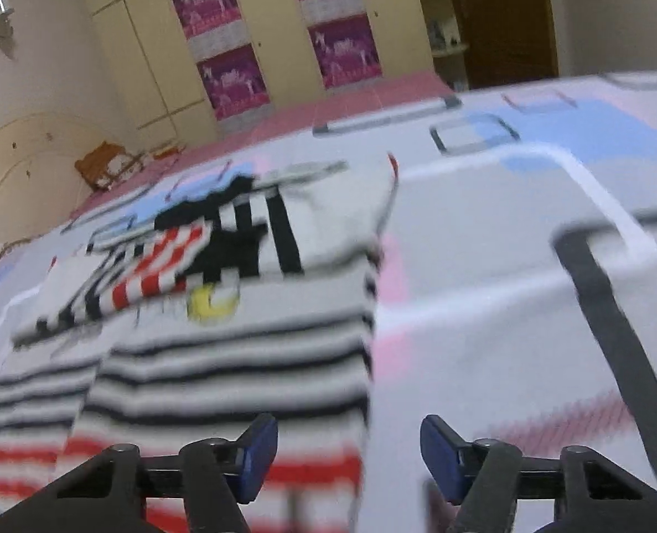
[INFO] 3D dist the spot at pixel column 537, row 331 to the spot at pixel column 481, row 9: 320 cm
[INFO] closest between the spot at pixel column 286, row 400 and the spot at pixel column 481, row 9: the spot at pixel column 286, row 400
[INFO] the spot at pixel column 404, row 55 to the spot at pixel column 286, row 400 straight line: 268 cm
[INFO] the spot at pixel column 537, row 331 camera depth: 22 cm
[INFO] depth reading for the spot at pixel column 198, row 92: 251 cm
